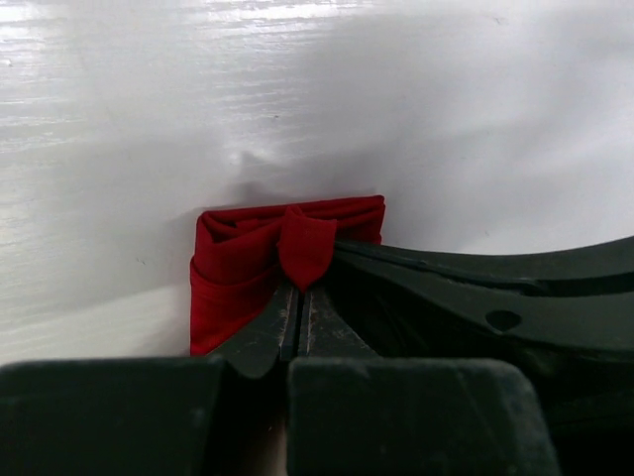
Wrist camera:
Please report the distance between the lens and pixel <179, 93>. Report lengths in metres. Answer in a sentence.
From the lens, pixel <179, 93> is about 0.114 m away.
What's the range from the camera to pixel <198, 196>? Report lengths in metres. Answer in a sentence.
Pixel <198, 196> appears at a camera distance of 0.133 m.
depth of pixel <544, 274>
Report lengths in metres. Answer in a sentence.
Seen from the camera, pixel <544, 274> lies at a depth of 0.114 m.
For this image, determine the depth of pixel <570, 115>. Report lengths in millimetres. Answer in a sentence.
From where the picture was taken, pixel <570, 115> is about 193 mm away.
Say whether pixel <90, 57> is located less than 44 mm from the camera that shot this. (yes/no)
No.
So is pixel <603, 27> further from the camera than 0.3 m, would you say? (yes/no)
No.
